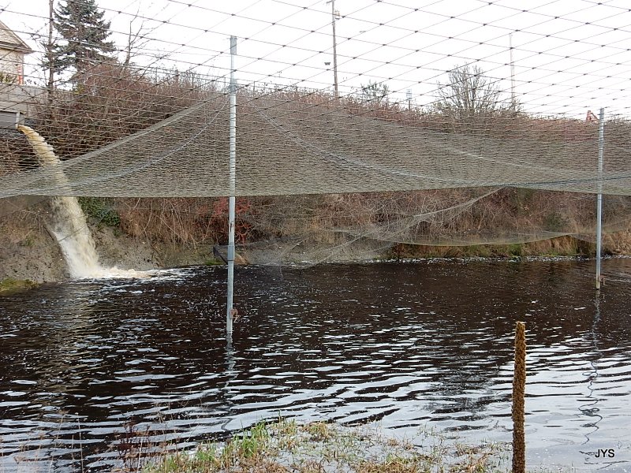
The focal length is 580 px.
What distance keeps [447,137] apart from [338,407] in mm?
3580

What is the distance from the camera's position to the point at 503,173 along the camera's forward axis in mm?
7676

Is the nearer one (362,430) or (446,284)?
(362,430)

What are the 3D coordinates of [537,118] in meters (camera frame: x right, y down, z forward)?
(2.88, -1.53, 7.47)

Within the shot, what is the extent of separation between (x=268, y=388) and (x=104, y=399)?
1.48 m

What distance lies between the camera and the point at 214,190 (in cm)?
772

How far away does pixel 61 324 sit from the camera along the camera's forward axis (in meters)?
8.36

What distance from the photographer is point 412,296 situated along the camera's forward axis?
37.4 ft

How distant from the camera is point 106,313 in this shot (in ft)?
30.3

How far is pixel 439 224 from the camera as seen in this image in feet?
55.7

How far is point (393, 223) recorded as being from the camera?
14984 millimetres

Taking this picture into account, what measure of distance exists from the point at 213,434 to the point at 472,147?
4565mm

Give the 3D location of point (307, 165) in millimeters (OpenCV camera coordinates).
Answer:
(-99, -853, 6875)

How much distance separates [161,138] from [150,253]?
34.4ft

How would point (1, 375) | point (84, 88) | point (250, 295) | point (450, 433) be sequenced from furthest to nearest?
point (250, 295), point (84, 88), point (1, 375), point (450, 433)

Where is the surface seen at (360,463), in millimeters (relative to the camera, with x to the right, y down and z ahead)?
(272, 1363, 3445)

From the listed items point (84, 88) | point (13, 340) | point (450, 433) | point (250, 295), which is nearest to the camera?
point (450, 433)

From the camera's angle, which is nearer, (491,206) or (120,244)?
(120,244)

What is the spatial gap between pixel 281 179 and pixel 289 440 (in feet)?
13.3

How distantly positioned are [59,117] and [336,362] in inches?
293

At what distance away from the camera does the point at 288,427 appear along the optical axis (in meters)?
4.14

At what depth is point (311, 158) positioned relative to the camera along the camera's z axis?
6.71 metres

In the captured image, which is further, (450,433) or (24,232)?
(24,232)
